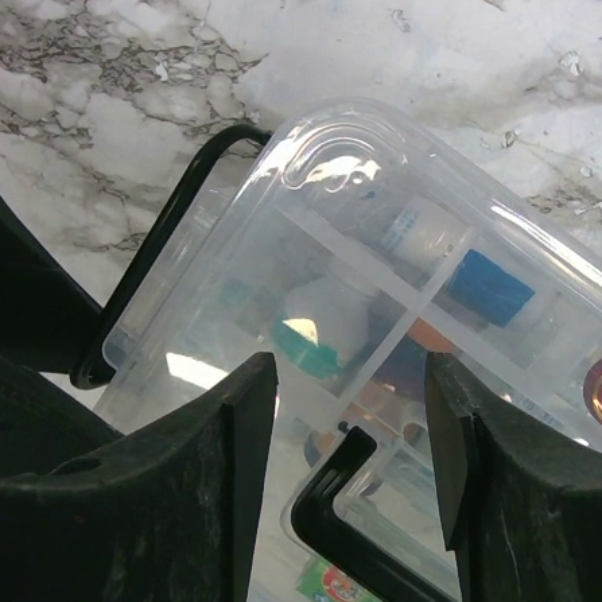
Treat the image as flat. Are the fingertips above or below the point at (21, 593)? Above
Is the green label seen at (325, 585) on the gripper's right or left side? Left
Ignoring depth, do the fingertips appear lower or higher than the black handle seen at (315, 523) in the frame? Higher
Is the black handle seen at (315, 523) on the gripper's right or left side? Left
